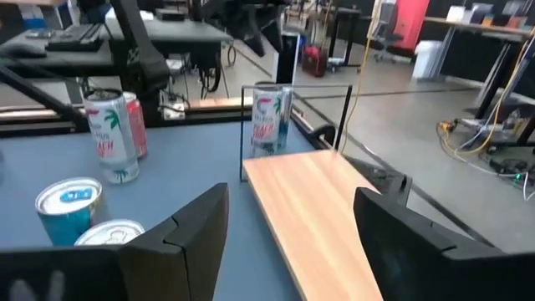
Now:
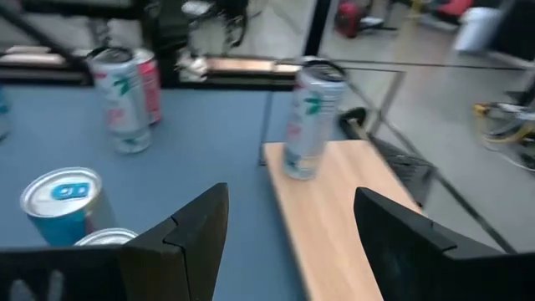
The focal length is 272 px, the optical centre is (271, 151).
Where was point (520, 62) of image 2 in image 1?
[473, 83]
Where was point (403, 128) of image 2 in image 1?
[379, 151]
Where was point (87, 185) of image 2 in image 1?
[90, 190]
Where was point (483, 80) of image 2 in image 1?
[443, 101]
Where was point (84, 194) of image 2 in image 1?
[87, 196]
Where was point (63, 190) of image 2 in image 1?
[70, 194]
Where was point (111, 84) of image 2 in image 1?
[102, 119]
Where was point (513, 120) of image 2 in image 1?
[478, 133]
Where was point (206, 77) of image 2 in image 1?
[185, 115]
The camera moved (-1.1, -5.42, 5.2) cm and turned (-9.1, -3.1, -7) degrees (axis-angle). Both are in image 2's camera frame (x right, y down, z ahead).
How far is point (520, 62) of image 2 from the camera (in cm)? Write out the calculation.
In image 1: (473, 83)
Lens distortion: small
Without the rotation = (473, 83) rotated by (9.1, 3.1, 7) degrees = (518, 60)
Disparity in x = 518 - 520 = -2 px, too small to triangulate
Estimated depth ≈ 385.9 cm
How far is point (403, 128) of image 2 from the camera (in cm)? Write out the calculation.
In image 1: (379, 151)
Lens distortion: small
Without the rotation = (379, 151) rotated by (9.1, 3.1, 7) degrees = (399, 122)
Disparity in y = 122 - 128 = -6 px, too small to triangulate
Estimated depth ≈ 234.0 cm
